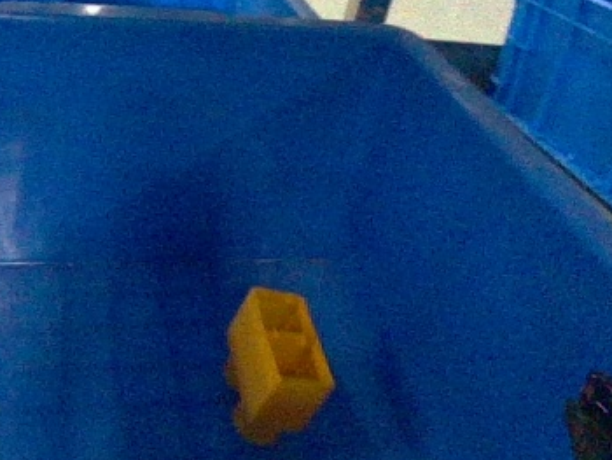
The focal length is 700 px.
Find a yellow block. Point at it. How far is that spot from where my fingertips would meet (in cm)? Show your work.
Where the fingertips would meet: pixel (274, 409), depth ≈ 10.0 cm
Yellow block: pixel (277, 369), depth ≈ 33.7 cm
Ahead = object depth - fingertip depth = 33.7 - 10.0 = 23.7 cm
Right of the fingertips ≈ 2.2 cm
Down from the fingertips ≈ 3.5 cm
Total distance = √(ahead² + right² + down²) = √(23.7² + 2.2² + 3.5²) = 24.1 cm
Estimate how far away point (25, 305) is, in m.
0.435
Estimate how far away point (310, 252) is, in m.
0.485
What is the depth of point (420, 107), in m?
0.376
